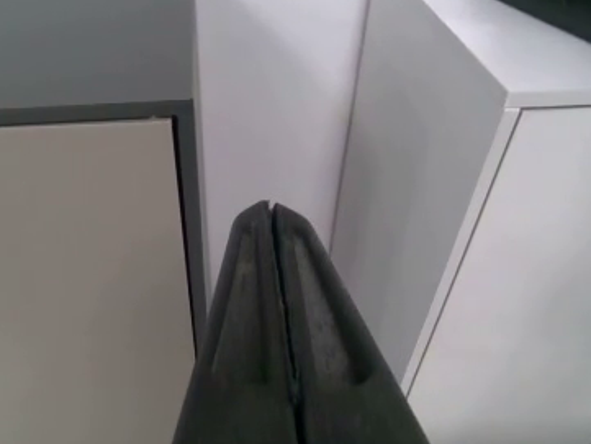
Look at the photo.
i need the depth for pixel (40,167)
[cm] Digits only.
31.4

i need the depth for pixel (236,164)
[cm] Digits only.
70.5

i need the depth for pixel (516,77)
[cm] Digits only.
35.0

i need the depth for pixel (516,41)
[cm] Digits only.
39.2

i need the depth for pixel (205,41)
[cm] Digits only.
59.5

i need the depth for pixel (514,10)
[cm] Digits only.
43.7

